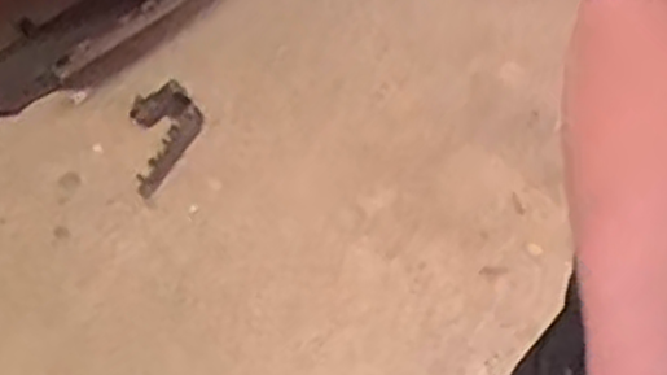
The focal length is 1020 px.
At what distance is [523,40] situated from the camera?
6.142ft

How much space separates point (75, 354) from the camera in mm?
1339

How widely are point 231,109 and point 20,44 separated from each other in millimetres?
388

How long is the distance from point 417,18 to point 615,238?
5.129 feet

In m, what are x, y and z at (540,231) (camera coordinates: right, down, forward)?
(0.313, 0.069, 1.600)

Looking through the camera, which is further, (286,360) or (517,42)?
(517,42)

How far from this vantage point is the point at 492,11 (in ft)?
6.354

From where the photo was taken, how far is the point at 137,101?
165.2 cm

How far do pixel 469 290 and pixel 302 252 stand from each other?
252mm

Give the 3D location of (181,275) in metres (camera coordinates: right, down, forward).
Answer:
(-0.217, 0.126, 1.446)

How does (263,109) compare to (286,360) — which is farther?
(263,109)

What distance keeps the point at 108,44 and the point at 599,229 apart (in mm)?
1325

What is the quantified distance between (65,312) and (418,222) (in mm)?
565

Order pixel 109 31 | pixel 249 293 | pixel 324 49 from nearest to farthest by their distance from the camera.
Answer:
1. pixel 249 293
2. pixel 109 31
3. pixel 324 49

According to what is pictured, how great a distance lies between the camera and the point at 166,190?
61.05 inches

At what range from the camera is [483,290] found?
1.519 meters

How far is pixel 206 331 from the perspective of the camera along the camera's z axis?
1.397 metres

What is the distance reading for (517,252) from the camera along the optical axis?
156.5 cm

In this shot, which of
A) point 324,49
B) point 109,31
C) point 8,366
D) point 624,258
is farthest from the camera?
point 324,49

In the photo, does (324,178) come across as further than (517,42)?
No

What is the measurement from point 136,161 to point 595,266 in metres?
1.265

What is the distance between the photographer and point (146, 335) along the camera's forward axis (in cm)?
137.0

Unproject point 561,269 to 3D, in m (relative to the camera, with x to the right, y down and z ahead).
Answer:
(0.334, 0.122, 1.547)
